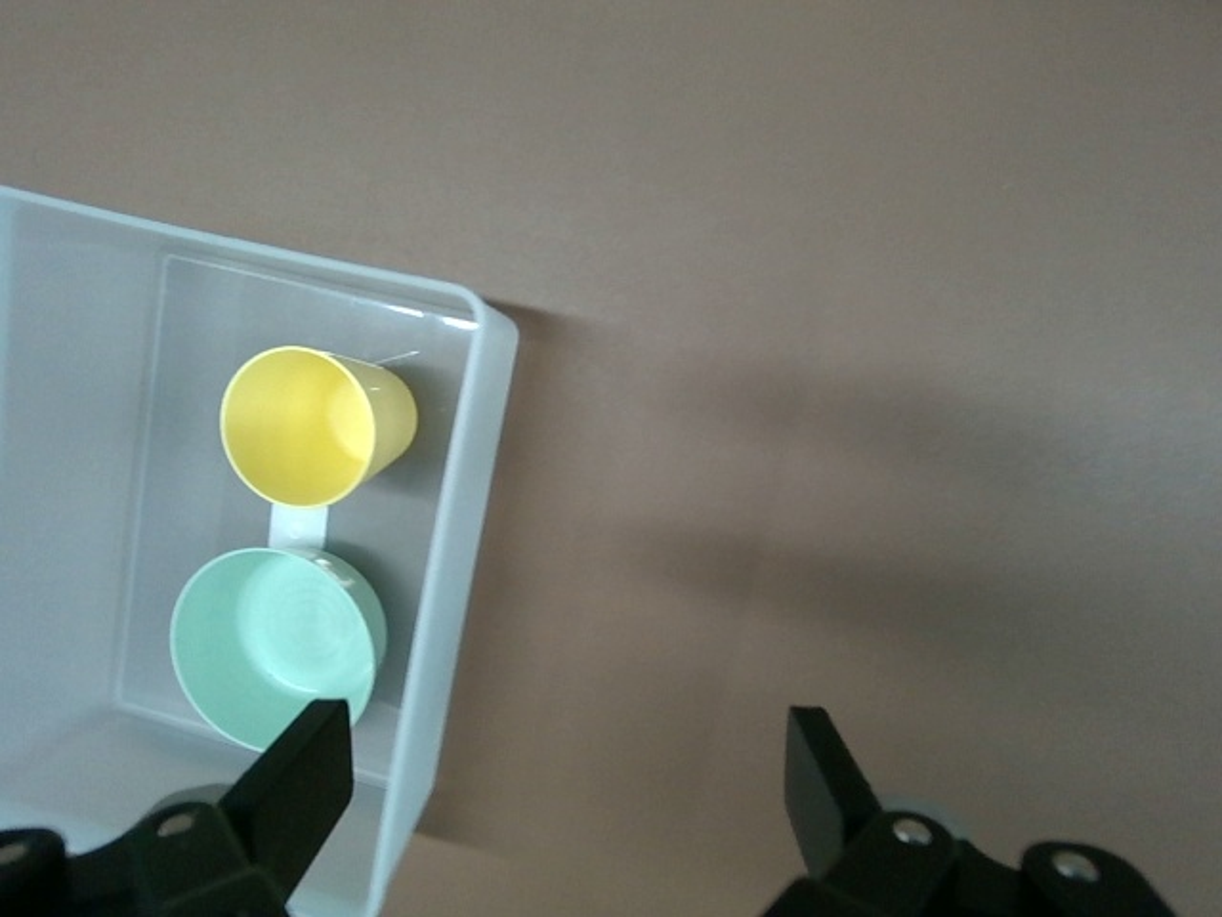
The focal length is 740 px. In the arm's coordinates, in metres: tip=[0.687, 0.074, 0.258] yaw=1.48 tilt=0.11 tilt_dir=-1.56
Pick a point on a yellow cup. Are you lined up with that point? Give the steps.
Yellow cup: pixel (316, 421)
Going straight down, the gripper lands at: (649, 531)
Gap right in the picture ≈ -0.184 m
Gap up in the picture ≈ 0.066 m
Picture right, in the arm's axes = (cos(yaw), sin(yaw)) = (cos(1.48), sin(1.48)) = (0.091, 0.996)
Picture up, in the arm's axes = (-sin(yaw), cos(yaw)) = (-0.996, 0.091)
Move = gap right · picture right + gap up · picture up = -0.184 · (0.091, 0.996) + 0.066 · (-0.996, 0.091) = (-0.082, -0.177) m
Goal = tip + move = (0.687, 0.074) + (-0.082, -0.177) = (0.605, -0.103) m
Distance to move = √((-0.082)² + (-0.177)²) = 0.195 m
Lined up (within 0.02 m)? 0.195 ≥ 0.02, so no
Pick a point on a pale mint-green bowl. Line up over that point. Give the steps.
Pale mint-green bowl: pixel (277, 629)
Going straight down, the gripper lands at: (649, 531)
Gap right in the picture ≈ -0.228 m
Gap up in the picture ≈ -0.061 m
Picture right, in the arm's axes = (cos(yaw), sin(yaw)) = (cos(1.48), sin(1.48)) = (0.091, 0.996)
Picture up, in the arm's axes = (-sin(yaw), cos(yaw)) = (-0.996, 0.091)
Move = gap right · picture right + gap up · picture up = -0.228 · (0.091, 0.996) + (-0.061) · (-0.996, 0.091) = (0.040, -0.233) m
Goal = tip + move = (0.687, 0.074) + (0.040, -0.233) = (0.727, -0.159) m
Distance to move = √(0.040² + (-0.233)²) = 0.236 m
Lined up before moving (within 0.02 m)? 0.236 ≥ 0.02, so no
